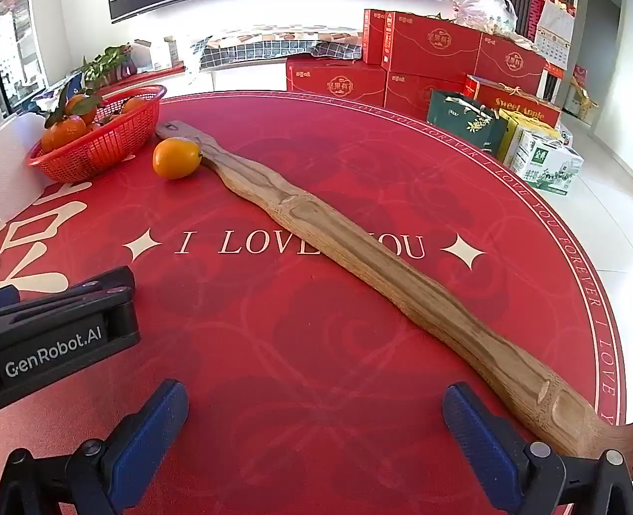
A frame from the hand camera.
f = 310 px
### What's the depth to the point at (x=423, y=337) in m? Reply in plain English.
The camera depth at the point at (x=423, y=337) is 0.127 m.

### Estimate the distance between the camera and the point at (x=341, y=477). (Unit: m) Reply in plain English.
The camera depth at the point at (x=341, y=477) is 0.088 m.

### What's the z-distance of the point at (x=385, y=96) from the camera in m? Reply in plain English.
The camera sees the point at (x=385, y=96) at a depth of 1.188 m.

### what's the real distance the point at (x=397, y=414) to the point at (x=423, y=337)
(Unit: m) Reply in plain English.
The point at (x=423, y=337) lies at a distance from the point at (x=397, y=414) of about 0.038 m.

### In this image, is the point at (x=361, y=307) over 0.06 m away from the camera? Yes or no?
yes

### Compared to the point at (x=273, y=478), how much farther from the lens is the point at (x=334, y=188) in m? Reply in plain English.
From the camera, the point at (x=334, y=188) is more distant than the point at (x=273, y=478) by 0.117 m.

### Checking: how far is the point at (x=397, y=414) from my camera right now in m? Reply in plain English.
From the viewpoint of this photo, the point at (x=397, y=414) is 0.104 m away.

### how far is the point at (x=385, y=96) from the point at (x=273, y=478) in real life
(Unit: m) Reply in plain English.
The point at (x=385, y=96) lies at a distance from the point at (x=273, y=478) of about 1.389 m.

